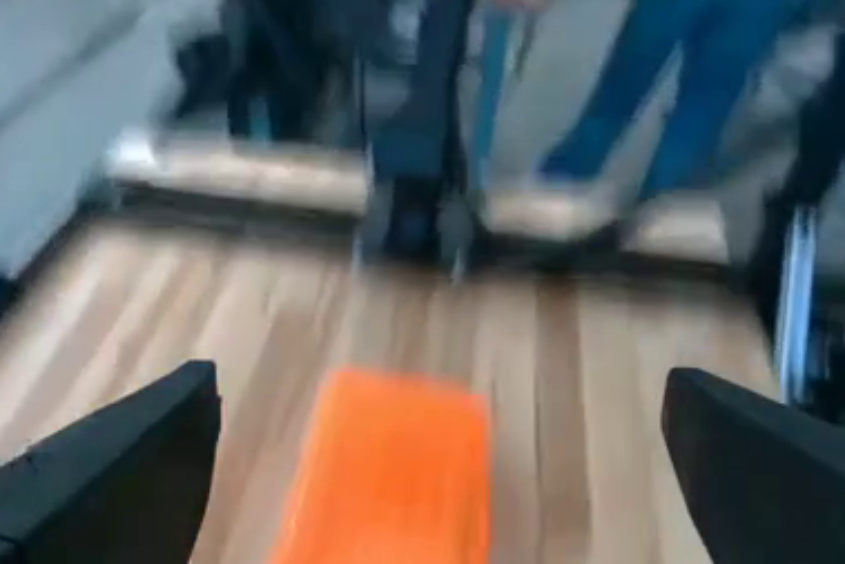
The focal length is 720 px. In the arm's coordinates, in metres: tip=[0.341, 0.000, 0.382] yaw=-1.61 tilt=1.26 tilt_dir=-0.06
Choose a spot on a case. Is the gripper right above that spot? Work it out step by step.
Case: pixel (384, 511)
Going straight down, the gripper lands: below the image
Offset right in the image ≈ 0.000 m
Offset up in the image ≈ 0.206 m
Image right, in the arm's axes = (cos(yaw), sin(yaw)) = (cos(-1.61), sin(-1.61)) = (-0.039, -0.999)
Image up, in the arm's axes = (-sin(yaw), cos(yaw)) = (0.999, -0.039)
Move = offset right × image right + offset up × image up = 0.000 × (-0.039, -0.999) + 0.206 × (0.999, -0.039) = (0.206, -0.008) m
New position = tip + move = (0.341, 0.000) + (0.206, -0.008) = (0.547, -0.008) m
Distance to move = √(0.206² + (-0.008)²) = 0.206 m
Lined up (within 0.02 m)? 0.206 ≥ 0.02, so no
